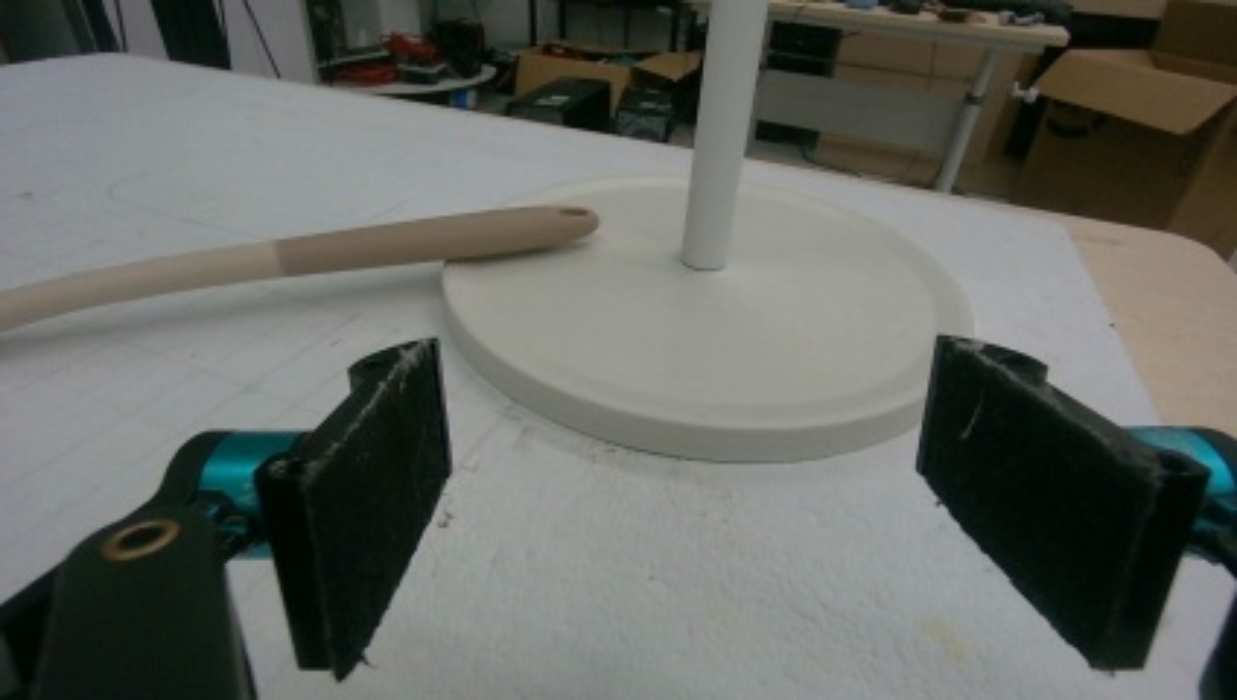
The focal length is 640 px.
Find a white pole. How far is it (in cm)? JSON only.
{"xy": [727, 123], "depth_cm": 22.3}
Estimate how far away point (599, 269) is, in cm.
25.0
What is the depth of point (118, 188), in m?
0.32
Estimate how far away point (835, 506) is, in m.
0.17
